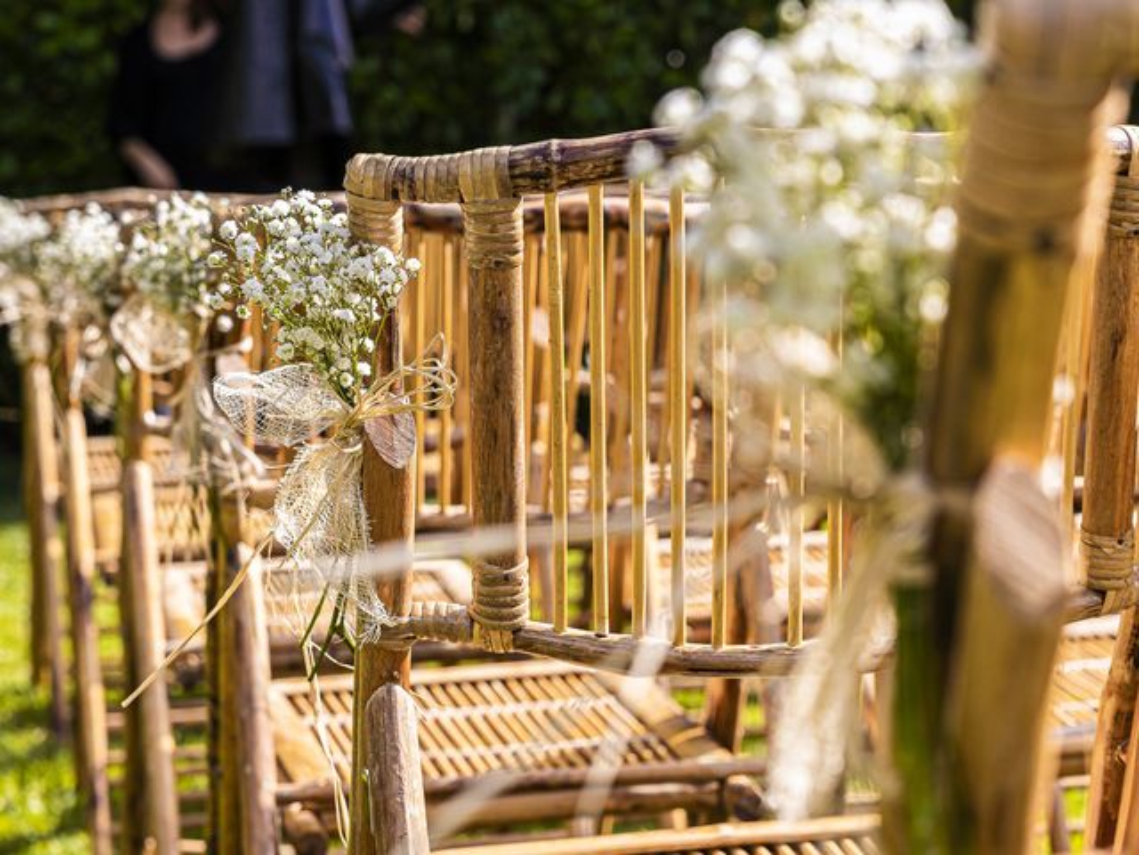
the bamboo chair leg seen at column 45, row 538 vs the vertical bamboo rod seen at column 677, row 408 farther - The bamboo chair leg
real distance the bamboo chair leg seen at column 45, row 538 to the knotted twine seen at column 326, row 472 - 1.3 m
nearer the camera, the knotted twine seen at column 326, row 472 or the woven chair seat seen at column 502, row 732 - The knotted twine
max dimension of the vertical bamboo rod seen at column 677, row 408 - 0.3 m
